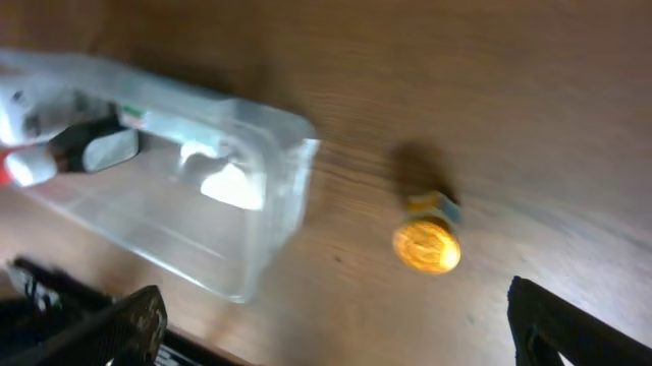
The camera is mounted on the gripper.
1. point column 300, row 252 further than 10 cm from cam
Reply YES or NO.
YES.
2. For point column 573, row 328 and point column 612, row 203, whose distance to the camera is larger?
Point column 612, row 203 is further.
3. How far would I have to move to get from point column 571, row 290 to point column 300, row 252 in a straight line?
Just about 22.7 cm.
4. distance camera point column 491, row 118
Maybe 22.3 cm.
